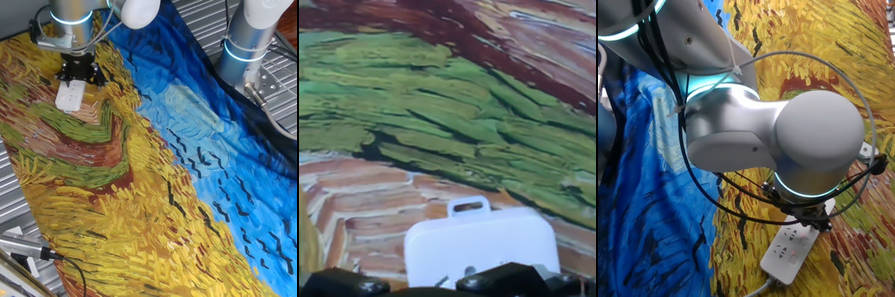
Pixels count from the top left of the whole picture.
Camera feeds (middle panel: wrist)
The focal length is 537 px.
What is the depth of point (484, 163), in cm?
28.4
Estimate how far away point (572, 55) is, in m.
0.285
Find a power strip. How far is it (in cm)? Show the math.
Pixel: (482, 245)
Edge pixels: (405, 249), (553, 229)
Apparent size = sqrt((553 - 405)**2 + (249 - 229)**2) = 149 px
Physical size ~ 7.1 cm
Distance = focal length * physical size / apparent size = 537 * 7.1 / 149 = 25.6 cm
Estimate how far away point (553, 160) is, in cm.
28.6
